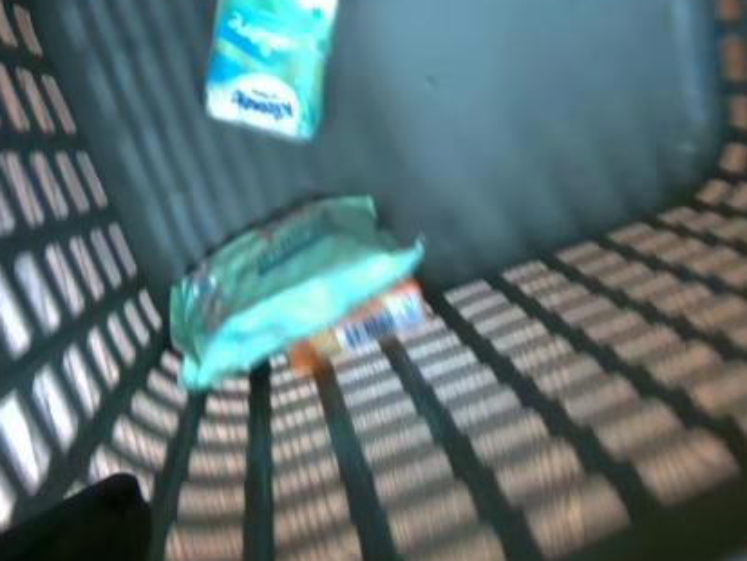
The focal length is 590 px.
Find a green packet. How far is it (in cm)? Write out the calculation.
Location: (286, 279)
Opposite edges: (173, 341), (379, 230)
Size in pixels = sqrt((379 - 173)^2 + (341 - 230)^2) = 234 px
True size: about 11.5 cm
Distance from the camera = focal length * true size / size in pixels = 590 * 11.5 / 234 = 29.0 cm
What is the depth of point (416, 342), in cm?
29.6
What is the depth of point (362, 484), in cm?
20.2
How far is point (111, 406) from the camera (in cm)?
21.9
